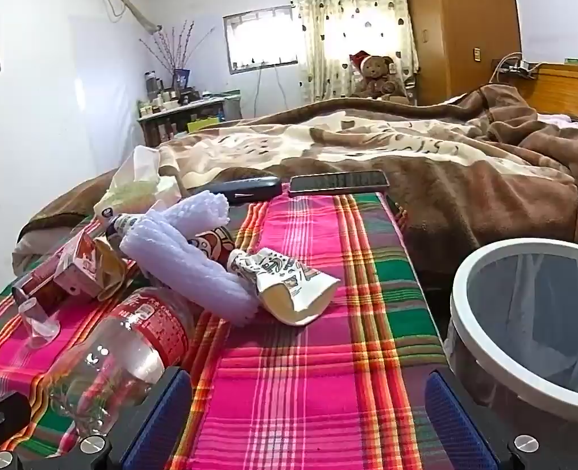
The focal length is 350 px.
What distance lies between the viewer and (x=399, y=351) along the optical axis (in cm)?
22.2

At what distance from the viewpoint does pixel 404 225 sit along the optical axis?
0.590 metres

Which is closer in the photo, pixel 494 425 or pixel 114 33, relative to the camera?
pixel 494 425

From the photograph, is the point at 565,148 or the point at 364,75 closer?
the point at 565,148

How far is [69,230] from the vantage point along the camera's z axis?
757mm

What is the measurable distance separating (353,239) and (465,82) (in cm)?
193.8

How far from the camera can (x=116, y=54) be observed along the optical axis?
206.6 cm

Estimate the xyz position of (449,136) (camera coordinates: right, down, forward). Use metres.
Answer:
(0.560, -0.366, 1.128)

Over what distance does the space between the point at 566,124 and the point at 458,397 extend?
125.2 centimetres

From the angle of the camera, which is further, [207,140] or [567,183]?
[207,140]

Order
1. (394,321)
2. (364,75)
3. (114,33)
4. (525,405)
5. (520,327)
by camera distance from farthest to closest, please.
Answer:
1. (364,75)
2. (114,33)
3. (520,327)
4. (394,321)
5. (525,405)

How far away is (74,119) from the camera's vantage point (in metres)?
1.705

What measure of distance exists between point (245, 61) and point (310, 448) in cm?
291.9

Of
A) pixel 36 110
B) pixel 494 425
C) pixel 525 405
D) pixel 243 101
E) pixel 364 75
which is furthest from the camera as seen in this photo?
pixel 243 101

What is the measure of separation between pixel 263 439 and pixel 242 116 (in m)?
2.819

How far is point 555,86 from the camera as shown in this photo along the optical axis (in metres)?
1.261

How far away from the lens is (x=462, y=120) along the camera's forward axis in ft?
4.813

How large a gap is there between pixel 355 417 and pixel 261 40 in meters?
2.912

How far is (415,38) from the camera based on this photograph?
2240 millimetres

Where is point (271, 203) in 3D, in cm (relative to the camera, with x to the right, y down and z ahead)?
(-2.7, -4.8, 52.9)

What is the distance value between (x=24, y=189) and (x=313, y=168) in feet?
4.732

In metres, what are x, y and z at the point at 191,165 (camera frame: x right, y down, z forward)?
(-0.309, -0.225, 1.080)

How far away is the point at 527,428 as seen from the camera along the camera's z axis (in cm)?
16.8
